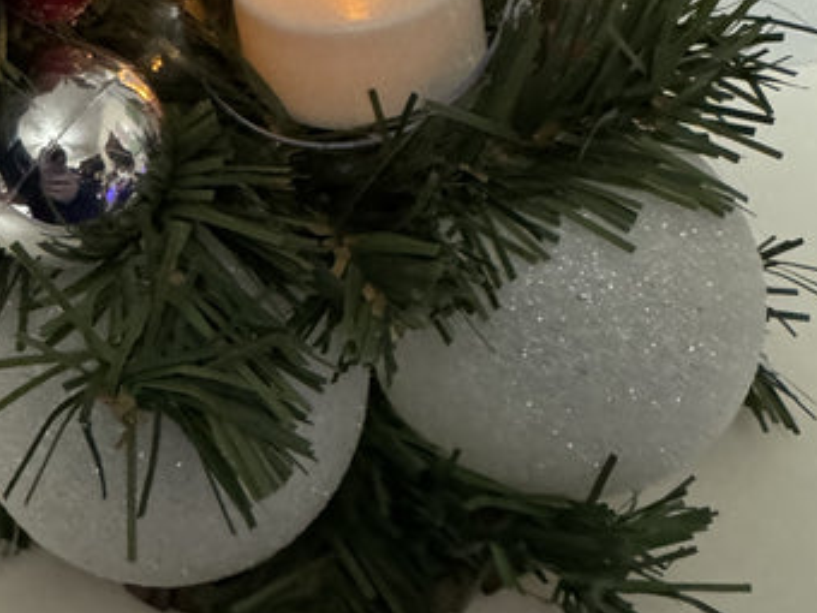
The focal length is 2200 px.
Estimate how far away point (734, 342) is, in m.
0.347
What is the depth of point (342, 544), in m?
0.361
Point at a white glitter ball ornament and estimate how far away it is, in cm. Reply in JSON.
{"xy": [102, 469], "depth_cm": 33.2}
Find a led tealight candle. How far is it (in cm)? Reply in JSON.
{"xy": [359, 3], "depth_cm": 33.1}
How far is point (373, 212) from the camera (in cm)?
34.8
